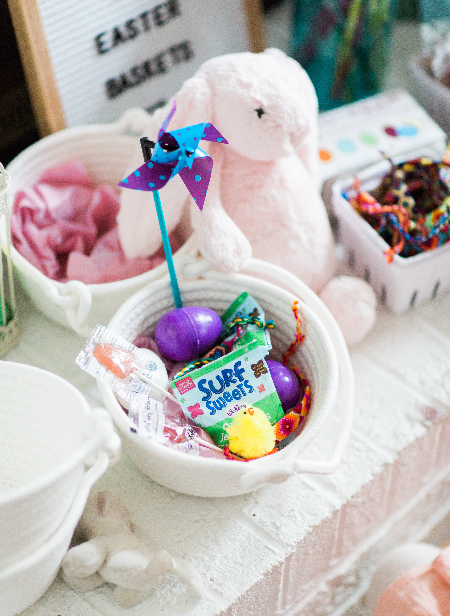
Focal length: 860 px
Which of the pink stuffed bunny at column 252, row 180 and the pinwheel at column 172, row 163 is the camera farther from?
My answer is the pink stuffed bunny.
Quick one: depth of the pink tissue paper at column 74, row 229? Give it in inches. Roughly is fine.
36 inches.
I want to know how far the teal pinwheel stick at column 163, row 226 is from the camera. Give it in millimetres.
Roughly 768 millimetres from the viewpoint.
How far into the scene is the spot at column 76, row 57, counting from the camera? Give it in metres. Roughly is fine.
Close to 0.91 metres.
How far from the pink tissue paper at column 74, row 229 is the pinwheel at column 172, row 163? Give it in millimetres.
Roughly 227 millimetres in a straight line.
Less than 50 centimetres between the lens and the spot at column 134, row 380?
No
